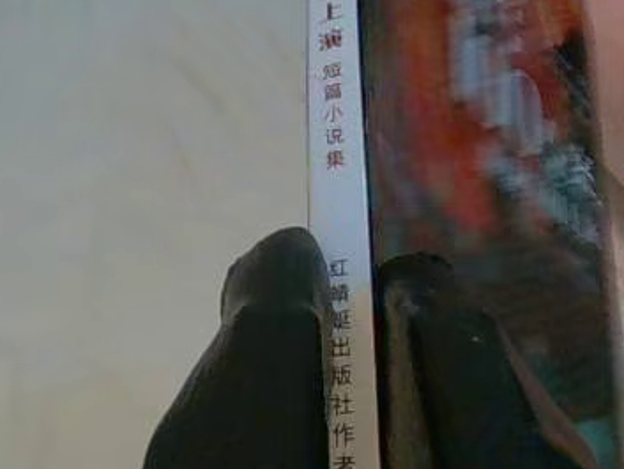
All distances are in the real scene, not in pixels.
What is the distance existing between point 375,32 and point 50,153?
47.2 cm

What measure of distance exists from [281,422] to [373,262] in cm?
4.0

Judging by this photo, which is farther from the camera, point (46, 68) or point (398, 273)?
point (46, 68)

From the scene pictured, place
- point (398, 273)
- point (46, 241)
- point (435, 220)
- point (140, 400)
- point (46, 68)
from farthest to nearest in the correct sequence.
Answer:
point (46, 68) → point (46, 241) → point (140, 400) → point (435, 220) → point (398, 273)

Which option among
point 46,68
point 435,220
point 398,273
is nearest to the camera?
point 398,273

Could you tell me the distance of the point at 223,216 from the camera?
0.483 m

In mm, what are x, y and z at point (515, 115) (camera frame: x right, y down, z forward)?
(43, -25, 152)

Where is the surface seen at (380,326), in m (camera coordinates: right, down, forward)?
(0.009, 0.012, 0.094)

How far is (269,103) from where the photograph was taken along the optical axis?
598mm

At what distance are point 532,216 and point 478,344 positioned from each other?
80 mm

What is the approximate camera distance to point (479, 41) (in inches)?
5.93

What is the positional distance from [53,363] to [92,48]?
39.5 centimetres

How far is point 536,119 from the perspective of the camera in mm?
155

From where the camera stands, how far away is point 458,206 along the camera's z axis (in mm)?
137

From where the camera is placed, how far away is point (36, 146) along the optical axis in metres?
0.556

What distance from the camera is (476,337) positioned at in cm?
7.4

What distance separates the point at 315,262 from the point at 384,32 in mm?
61

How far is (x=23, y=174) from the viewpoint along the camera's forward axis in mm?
527

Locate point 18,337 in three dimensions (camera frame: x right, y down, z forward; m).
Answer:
(-0.166, 0.058, 0.402)

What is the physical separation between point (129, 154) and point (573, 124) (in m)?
0.434

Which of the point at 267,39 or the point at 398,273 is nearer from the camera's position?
the point at 398,273

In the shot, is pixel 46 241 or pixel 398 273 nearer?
pixel 398 273

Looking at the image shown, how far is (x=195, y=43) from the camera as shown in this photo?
685mm
